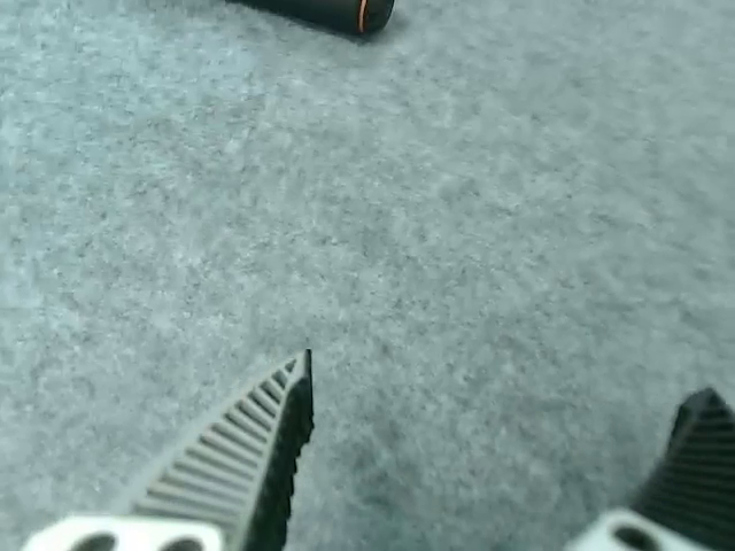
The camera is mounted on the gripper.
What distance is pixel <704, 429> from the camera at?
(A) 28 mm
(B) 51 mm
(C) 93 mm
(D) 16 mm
C
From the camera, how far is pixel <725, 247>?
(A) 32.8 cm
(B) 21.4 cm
B
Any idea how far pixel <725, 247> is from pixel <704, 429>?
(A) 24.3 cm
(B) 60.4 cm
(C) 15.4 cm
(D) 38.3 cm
C
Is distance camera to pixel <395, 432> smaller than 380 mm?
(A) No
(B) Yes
B
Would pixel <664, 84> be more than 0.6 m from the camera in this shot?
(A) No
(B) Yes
A
